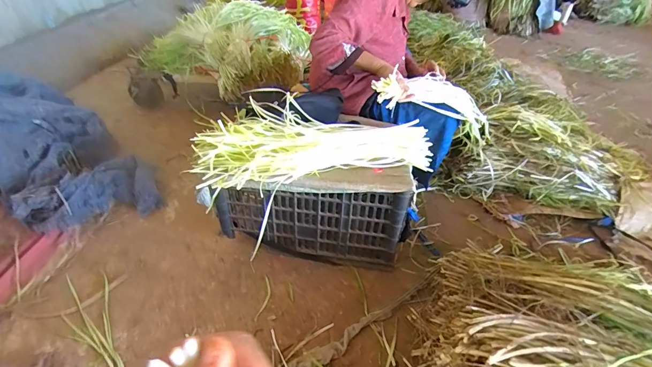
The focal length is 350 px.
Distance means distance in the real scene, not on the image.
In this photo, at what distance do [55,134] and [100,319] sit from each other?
67.9 cm

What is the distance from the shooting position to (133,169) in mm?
1130

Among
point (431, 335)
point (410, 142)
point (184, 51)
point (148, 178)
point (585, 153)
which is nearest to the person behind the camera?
point (431, 335)

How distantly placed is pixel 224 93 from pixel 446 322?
1.221 meters

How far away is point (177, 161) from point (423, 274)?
3.203 feet

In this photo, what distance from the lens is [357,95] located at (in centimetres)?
112.0

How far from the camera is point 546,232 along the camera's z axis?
1.144 metres

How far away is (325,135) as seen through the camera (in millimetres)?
859

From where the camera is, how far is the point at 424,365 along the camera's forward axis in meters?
0.724

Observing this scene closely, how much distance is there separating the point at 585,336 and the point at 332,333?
19.36 inches

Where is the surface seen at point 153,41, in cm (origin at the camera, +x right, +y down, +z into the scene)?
(-70.9, -58.4, 143.0)

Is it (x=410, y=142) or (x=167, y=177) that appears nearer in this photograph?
(x=410, y=142)

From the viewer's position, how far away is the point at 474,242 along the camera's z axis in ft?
3.164

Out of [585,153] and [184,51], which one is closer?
[585,153]

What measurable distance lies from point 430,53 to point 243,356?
2535 mm

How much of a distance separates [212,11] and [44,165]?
905 mm

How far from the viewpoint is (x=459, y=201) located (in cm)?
125.4

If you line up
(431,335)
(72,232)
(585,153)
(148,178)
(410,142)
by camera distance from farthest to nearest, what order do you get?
(585,153) > (148,178) > (72,232) > (410,142) > (431,335)

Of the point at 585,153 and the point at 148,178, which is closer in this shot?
the point at 148,178

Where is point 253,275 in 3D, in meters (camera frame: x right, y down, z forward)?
(-0.208, 0.263, 0.994)

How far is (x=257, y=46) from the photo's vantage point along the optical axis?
4.499 ft

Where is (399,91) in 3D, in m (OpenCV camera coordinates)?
(0.192, -0.241, 0.910)

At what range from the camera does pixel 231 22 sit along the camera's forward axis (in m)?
1.463
